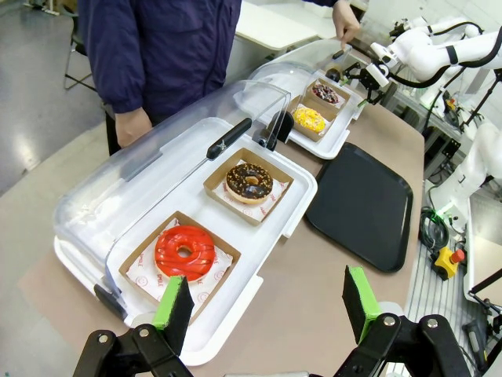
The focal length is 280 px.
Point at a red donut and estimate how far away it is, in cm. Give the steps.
Location: (194, 266)
Edges: (155, 245), (214, 259)
Apparent size = √((214 − 155)² + (259 − 245)²) = 61 px
Real size ≈ 9.3 cm
Depth = focal length × real size ÷ apparent size = 280 × 9.3 ÷ 61 = 42.7 cm
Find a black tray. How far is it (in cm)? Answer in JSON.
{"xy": [359, 208], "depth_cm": 63.0}
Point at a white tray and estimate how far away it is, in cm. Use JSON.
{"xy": [208, 333], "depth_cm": 37.4}
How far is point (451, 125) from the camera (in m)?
1.519
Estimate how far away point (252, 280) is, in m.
0.433
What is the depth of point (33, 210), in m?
1.224
